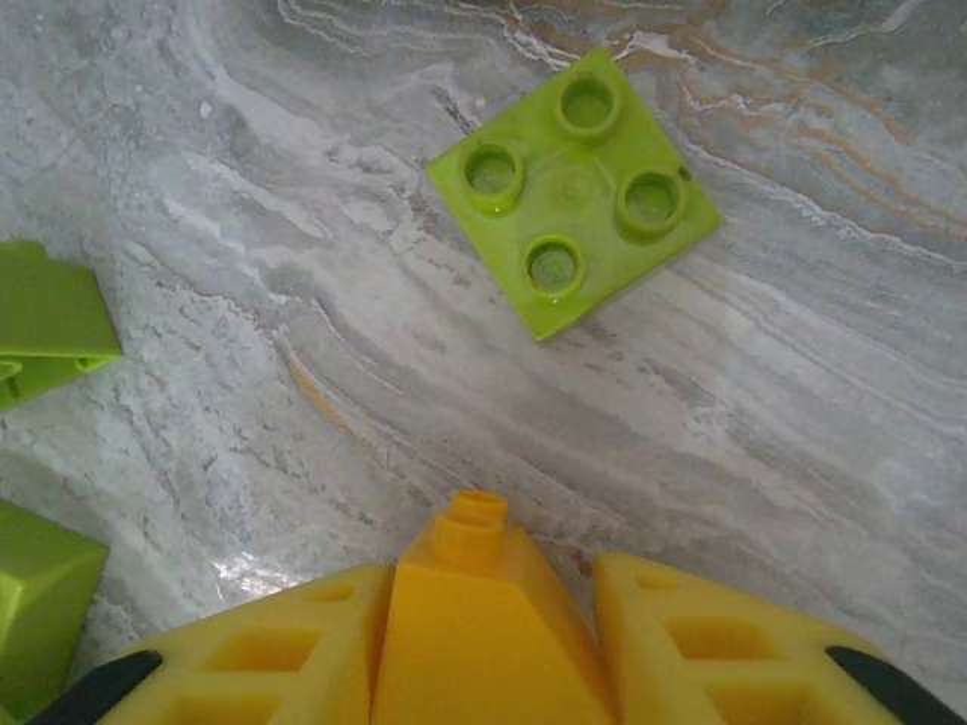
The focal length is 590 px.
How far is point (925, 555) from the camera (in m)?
0.096
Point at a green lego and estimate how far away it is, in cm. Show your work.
Position in the image: (571, 195)
Edge pixels: (481, 256), (662, 133)
Apparent size = √((662 − 481)² + (256 − 133)²) = 219 px
Real size ≈ 3.1 cm
Distance = focal length × real size ÷ apparent size = 590 × 3.1 ÷ 219 = 8.4 cm
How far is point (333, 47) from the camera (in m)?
0.110
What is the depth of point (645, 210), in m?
0.083
